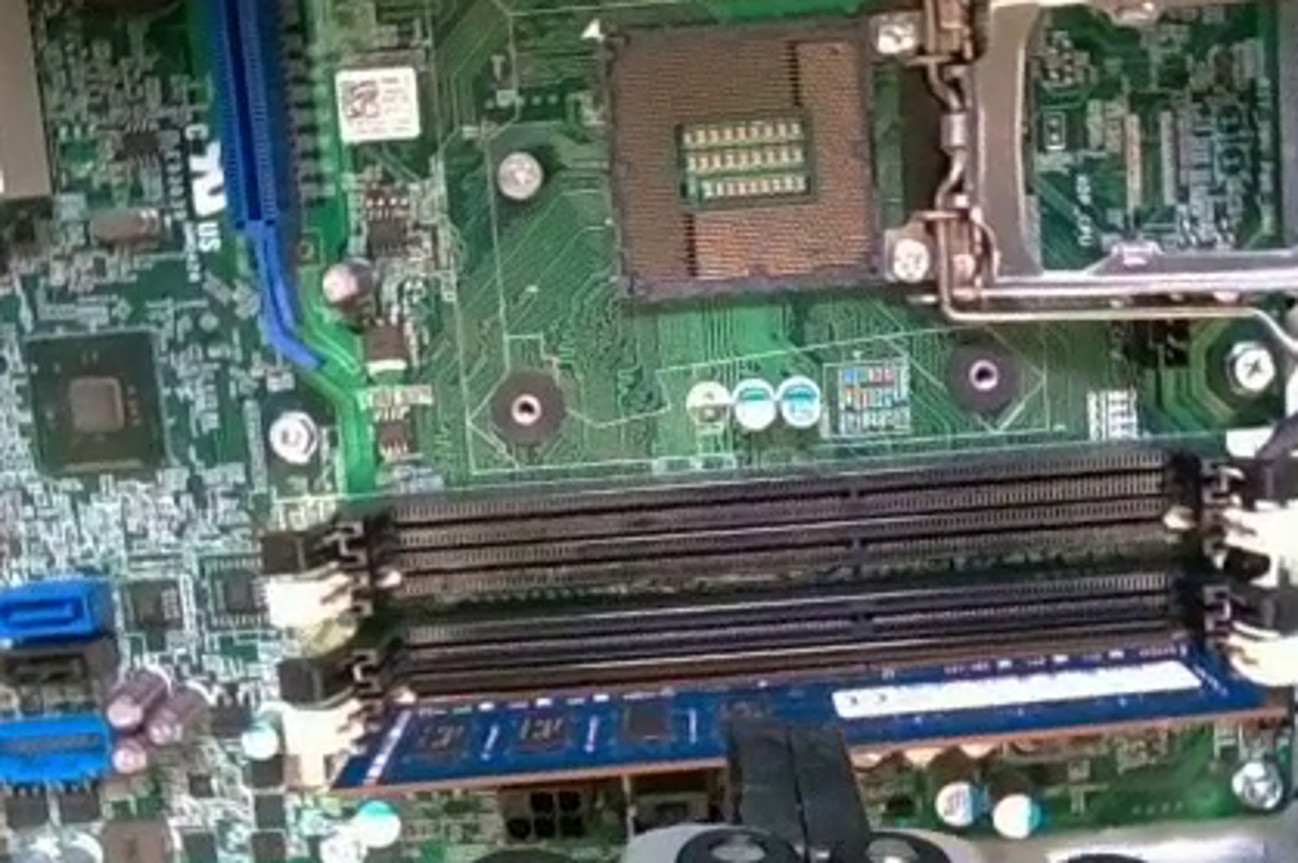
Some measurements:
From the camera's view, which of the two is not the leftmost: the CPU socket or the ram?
the ram
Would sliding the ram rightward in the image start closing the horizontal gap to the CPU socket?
no
